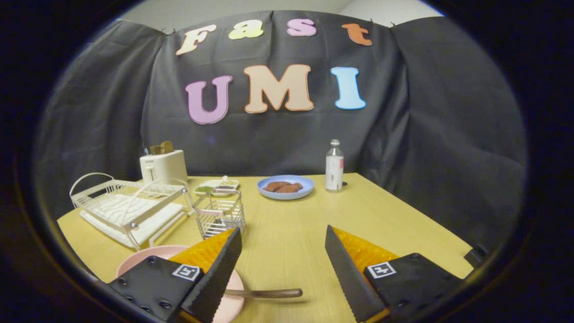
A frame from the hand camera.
Between the surface at (x=183, y=165) and the surface at (x=395, y=202), which is further from where the shot was taken?
=> the surface at (x=183, y=165)
